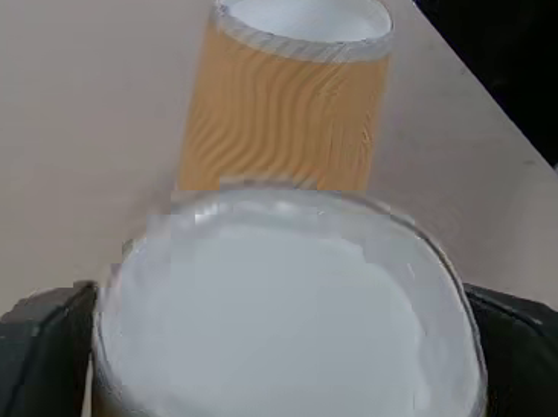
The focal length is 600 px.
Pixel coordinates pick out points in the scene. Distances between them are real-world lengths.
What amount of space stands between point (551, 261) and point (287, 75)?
139 millimetres

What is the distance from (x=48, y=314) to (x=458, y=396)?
5.5cm

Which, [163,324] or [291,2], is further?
[291,2]

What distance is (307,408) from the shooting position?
0.230ft

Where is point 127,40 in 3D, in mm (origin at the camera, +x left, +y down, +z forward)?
(82, -91, 327)

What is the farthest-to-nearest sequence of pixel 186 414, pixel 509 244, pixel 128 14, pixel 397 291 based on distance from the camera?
pixel 128 14, pixel 509 244, pixel 397 291, pixel 186 414

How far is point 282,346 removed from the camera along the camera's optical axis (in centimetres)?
7.7

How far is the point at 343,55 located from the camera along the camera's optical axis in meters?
0.155

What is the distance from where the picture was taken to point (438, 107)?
323 mm

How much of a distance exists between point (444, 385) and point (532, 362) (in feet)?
0.045

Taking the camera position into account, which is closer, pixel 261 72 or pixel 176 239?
pixel 176 239

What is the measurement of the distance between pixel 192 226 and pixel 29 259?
116mm

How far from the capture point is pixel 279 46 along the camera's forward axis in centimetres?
15.2

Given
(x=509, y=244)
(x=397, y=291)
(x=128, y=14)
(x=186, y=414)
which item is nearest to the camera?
(x=186, y=414)

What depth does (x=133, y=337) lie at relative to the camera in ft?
0.245

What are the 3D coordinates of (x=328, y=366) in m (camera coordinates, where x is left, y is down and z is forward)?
(-0.006, 0.020, 0.076)

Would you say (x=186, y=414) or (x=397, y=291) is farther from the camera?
(x=397, y=291)

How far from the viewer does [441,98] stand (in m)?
0.332

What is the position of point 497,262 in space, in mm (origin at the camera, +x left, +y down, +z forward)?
(-80, 20, 228)

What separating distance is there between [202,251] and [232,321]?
1.4 cm

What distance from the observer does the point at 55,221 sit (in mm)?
202

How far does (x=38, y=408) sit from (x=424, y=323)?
51 millimetres

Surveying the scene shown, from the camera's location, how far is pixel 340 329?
81 millimetres
